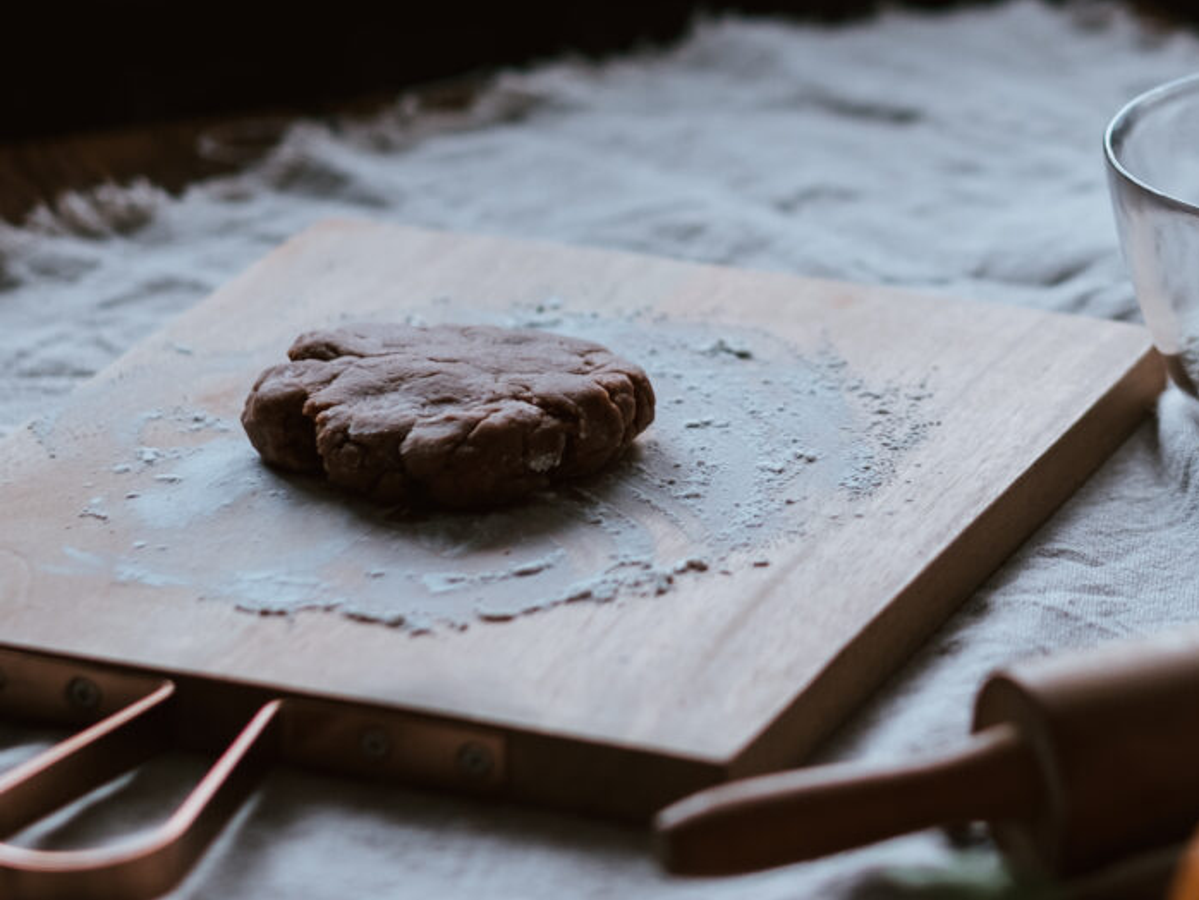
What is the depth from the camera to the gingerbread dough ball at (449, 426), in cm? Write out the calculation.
Edges: (241, 411), (651, 424)
Real span across the view ~ 12.0 cm
Span in pixels = sqrt((651 - 241)**2 + (424 - 411)**2) = 410 px
Focal length ~ 5260 px
Distance = focal length * real span / span in pixels = 5260 * 12.0 / 410 = 154.0 cm
